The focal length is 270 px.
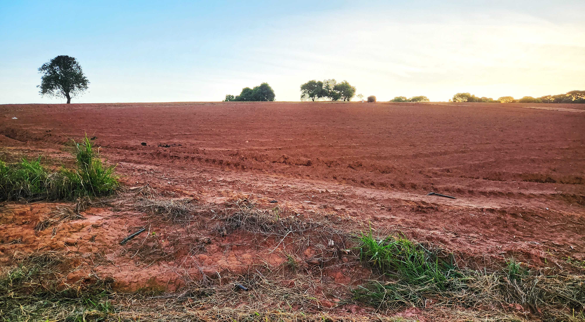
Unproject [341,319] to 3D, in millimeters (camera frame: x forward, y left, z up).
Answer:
(2355, -429, -1390)

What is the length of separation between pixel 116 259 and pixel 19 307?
801 mm

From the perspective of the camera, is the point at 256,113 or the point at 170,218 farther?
the point at 256,113

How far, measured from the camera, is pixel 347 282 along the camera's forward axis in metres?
2.90

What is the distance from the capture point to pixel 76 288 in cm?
256

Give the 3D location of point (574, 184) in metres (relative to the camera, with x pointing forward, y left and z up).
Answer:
(6.66, -6.99, -0.58)

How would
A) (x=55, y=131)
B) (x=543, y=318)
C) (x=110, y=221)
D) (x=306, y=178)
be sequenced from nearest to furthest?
(x=543, y=318), (x=110, y=221), (x=306, y=178), (x=55, y=131)

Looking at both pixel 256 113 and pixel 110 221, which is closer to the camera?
pixel 110 221

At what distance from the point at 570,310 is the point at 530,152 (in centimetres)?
902

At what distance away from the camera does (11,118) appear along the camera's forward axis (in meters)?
14.2

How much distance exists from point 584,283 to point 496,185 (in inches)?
163

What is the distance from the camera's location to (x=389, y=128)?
14070 millimetres

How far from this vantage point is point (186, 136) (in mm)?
11117

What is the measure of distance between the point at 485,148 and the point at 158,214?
10984 millimetres

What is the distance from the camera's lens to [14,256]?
9.12 ft

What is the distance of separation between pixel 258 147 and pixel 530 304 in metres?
7.73

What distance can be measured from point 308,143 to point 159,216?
272 inches

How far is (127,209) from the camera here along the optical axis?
396 centimetres

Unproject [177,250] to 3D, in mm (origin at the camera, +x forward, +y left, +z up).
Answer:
(3203, 1367, -1068)

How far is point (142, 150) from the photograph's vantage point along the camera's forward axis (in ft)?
27.5

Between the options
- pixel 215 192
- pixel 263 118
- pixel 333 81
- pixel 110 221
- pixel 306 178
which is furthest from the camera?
pixel 333 81

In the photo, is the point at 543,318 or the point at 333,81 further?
the point at 333,81

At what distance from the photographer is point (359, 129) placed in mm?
13781
